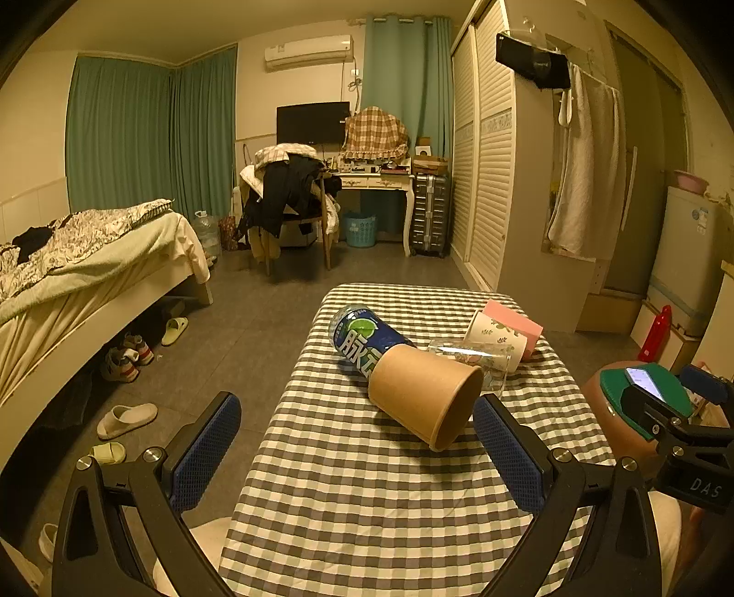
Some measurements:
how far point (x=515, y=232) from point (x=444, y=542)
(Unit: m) 1.300 meters
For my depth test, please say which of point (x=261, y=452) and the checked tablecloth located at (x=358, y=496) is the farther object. point (x=261, y=452)
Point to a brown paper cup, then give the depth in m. (x=425, y=393), 0.227 meters
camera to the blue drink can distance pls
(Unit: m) 0.316 meters
